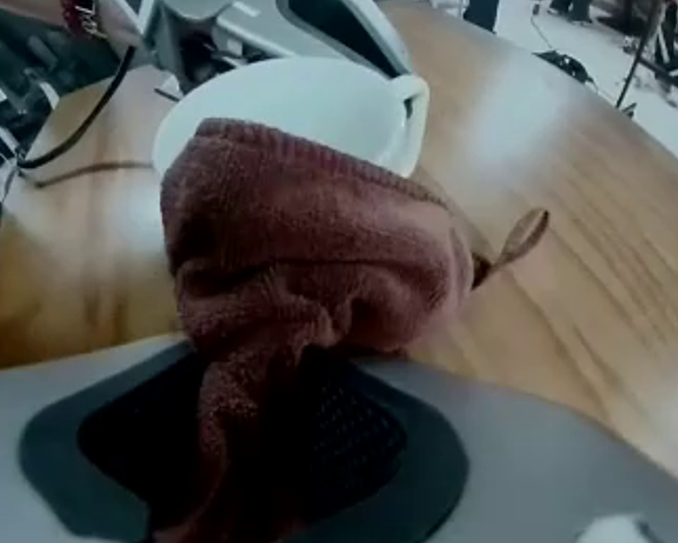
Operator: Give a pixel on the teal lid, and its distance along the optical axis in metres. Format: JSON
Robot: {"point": null, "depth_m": null}
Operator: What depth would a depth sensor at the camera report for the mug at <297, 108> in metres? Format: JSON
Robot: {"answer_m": 0.123}
